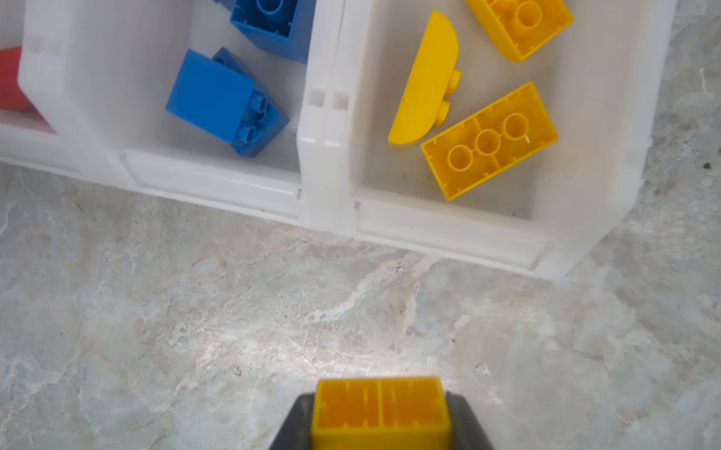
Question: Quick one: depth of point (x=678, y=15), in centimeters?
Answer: Maybe 18.8 cm.

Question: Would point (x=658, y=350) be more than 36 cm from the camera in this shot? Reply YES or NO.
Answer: NO

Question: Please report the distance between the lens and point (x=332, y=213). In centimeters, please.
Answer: 18.6 cm or so.

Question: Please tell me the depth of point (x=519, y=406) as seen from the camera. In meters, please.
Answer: 0.225 m, roughly.

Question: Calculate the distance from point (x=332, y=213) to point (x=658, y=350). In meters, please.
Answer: ~0.204 m

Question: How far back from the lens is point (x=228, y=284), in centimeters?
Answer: The camera is 24.6 cm from point (x=228, y=284).

